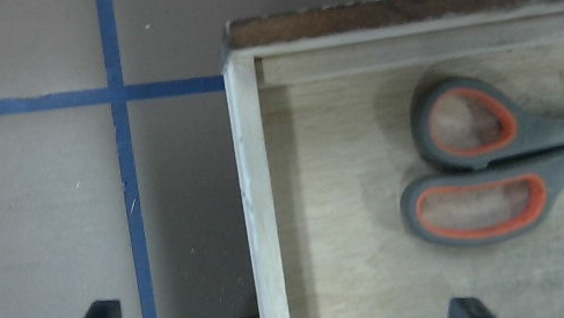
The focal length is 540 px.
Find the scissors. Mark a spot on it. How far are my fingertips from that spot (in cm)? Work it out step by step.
Where the fingertips would meet: pixel (284, 304), depth ≈ 15.9 cm
Scissors: pixel (520, 157), depth ≈ 25.4 cm
Ahead = object depth - fingertip depth = 25.4 - 15.9 = 9.5 cm
Right of the fingertips ≈ 11.8 cm
Down from the fingertips ≈ -4.6 cm
Distance = sqrt(ahead^2 + right^2 + down^2) = sqrt(9.5^2 + 11.8^2 + (-4.6)^2) = 15.8 cm
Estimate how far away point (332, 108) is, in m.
0.252
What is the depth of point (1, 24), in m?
0.328
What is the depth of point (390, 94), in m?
0.253
